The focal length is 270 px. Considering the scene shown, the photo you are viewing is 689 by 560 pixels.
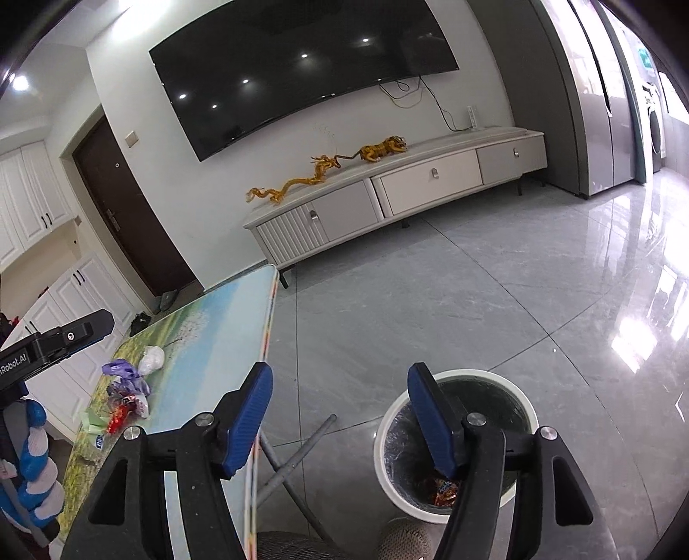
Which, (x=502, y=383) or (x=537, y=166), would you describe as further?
(x=537, y=166)

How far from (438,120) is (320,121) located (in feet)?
2.307

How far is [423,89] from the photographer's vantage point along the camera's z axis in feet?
3.655

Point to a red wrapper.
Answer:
(121, 414)

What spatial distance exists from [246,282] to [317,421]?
0.470 m

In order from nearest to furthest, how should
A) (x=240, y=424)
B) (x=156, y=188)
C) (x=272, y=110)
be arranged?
(x=240, y=424) → (x=272, y=110) → (x=156, y=188)

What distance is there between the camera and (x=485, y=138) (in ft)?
3.498

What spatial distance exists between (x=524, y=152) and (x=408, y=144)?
0.714 meters

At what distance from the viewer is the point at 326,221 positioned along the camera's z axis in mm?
1233

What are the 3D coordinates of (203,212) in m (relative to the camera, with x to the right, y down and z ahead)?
(-0.822, -0.529, 1.385)

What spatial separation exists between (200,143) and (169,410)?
1.367 metres

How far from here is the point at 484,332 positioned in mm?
728

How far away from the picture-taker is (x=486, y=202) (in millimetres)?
1314

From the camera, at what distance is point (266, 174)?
1.318 meters

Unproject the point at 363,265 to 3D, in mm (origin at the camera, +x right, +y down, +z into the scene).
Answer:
(113, -172, 1283)

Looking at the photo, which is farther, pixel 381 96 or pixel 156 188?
pixel 156 188

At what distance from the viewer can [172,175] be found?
3.989ft

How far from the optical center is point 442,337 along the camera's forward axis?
30.94 inches

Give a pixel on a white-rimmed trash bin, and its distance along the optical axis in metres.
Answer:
(474, 376), 0.379 metres
